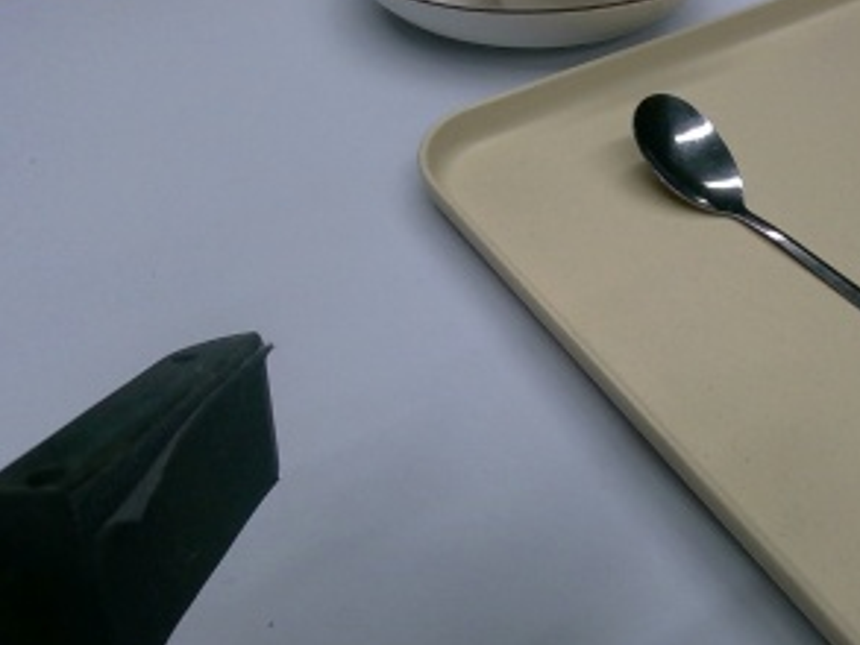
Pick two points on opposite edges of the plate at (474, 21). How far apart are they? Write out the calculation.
True size: about 12.7 cm
Opposite edges: (388, 11), (673, 11)
Size in the image = 673 - 388 = 285 px
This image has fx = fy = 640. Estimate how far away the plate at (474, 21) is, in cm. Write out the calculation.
Depth = focal length * true size / size in the image = 640 * 12.7 / 285 = 28.5 cm
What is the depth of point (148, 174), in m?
0.238
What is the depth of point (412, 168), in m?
0.243
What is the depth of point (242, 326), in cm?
19.4
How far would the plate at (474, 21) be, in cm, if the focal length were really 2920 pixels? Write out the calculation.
Depth = focal length * true size / size in the image = 2920 * 12.7 / 285 = 130.1 cm
